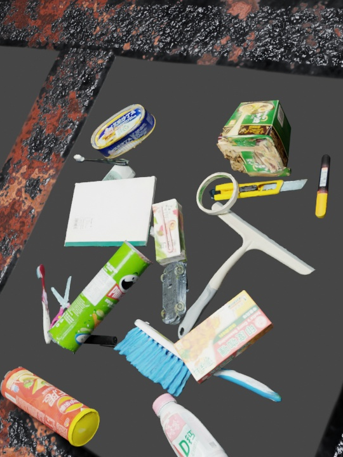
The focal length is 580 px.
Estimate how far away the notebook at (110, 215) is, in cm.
123.4
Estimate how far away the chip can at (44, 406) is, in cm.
112.1
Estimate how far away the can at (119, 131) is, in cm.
129.9
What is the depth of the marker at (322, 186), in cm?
102.5
